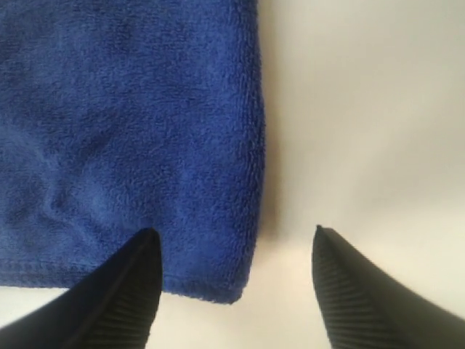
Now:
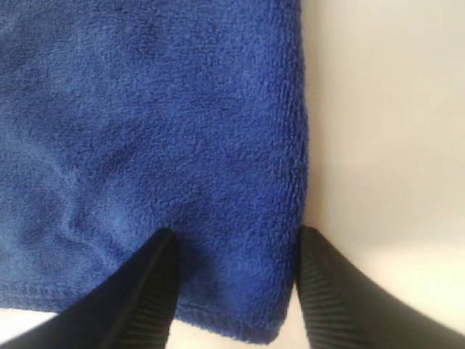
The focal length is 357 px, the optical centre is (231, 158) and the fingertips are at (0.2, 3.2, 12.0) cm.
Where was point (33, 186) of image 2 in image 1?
[17, 170]
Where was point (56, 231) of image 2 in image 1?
[39, 211]
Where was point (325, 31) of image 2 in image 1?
[277, 31]
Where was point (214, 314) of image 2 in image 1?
[184, 279]
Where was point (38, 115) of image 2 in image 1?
[22, 105]
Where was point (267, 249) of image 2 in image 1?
[230, 220]
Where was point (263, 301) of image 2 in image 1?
[226, 265]
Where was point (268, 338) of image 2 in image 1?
[231, 298]
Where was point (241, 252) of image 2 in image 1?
[208, 224]
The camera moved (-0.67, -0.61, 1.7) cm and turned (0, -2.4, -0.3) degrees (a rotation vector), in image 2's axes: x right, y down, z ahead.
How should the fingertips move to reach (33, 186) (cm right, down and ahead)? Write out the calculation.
In image 1: (17, 170)
Lens distortion: small
With the camera's turn undone = (17, 170) rotated by (0, 2.4, 0.3) degrees = (37, 169)
Parallax in y = 169 - 186 = -17 px
Pixels from centre = 169 - 158 = 11 px
Depth = (focal length · move down - pixels from centre · move ahead) / parallax = (357 · (-0.61) - 11 · 1.7) / (-17) = (-217.77 - 18.7) / (-17) = -236.47 / (-17) = 13.9 cm
Right of the camera = (x - centre x) · depth / focal length = (33 - 231) · 13.9 / 357 = -7.7 cm
Down from the camera = (y - centre y) · depth / focal length = (186 - 158) · 13.9 / 357 = 1.1 cm
From the fingertips = (right, down, depth) - fingertips = (-7.7, 1.1, 13.9) - (0.2, 3.2, 12.0) = (-7.9, -2.1, 1.9) cm
Is that point where the fingertips would close? no
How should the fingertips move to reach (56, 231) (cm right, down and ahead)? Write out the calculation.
In image 1: (39, 211)
Lens distortion: small
With the camera's turn undone = (39, 211) rotated by (0, 2.4, 0.3) degrees = (58, 209)
Parallax in y = 209 - 231 = -22 px
Pixels from centre = 209 - 158 = 51 px
Depth = (focal length · move down - pixels from centre · move ahead) / parallax = (357 · (-0.61) - 51 · 1.7) / (-22) = (-217.77 - 86.7) / (-22) = -304.47 / (-22) = 13.8 cm
Right of the camera = (x - centre x) · depth / focal length = (56 - 231) · 13.8 / 357 = -6.8 cm
Down from the camera = (y - centre y) · depth / focal length = (231 - 158) · 13.8 / 357 = 2.8 cm
From the fingertips = (right, down, depth) - fingertips = (-6.8, 2.8, 13.8) - (0.2, 3.2, 12.0) = (-7.0, -0.4, 1.8) cm
Is that point where the fingertips would close? no
